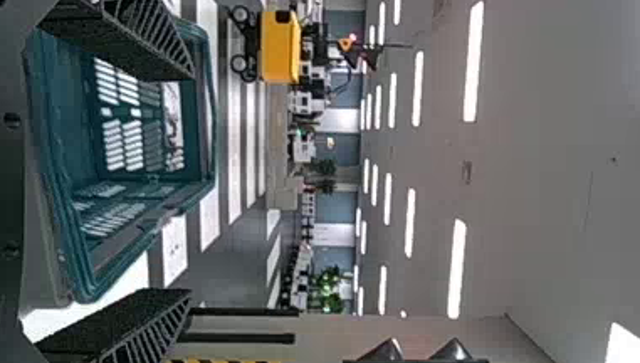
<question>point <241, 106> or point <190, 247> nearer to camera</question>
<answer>point <190, 247></answer>
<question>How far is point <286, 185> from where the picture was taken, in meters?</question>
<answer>7.72 m</answer>
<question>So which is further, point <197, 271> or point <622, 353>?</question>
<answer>point <197, 271></answer>
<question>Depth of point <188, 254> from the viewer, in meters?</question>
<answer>2.90 m</answer>
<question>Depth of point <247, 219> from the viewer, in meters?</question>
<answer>5.12 m</answer>
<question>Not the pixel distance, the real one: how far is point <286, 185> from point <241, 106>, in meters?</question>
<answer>3.41 m</answer>
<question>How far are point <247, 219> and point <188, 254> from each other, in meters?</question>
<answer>2.22 m</answer>
